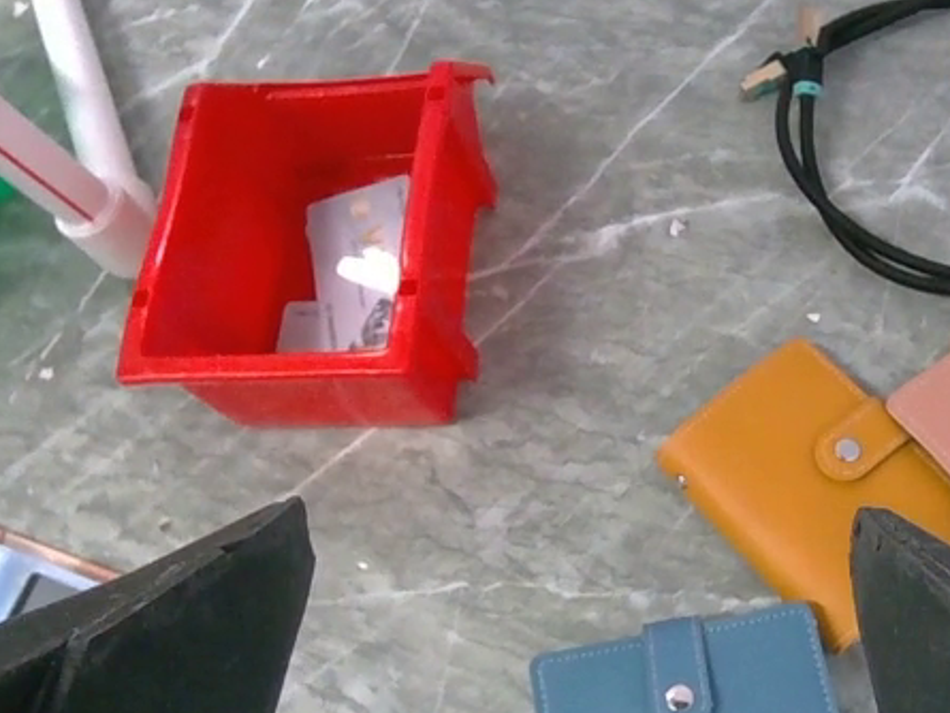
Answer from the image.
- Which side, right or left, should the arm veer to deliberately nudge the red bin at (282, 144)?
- left
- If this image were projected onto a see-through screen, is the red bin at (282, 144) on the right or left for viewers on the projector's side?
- left
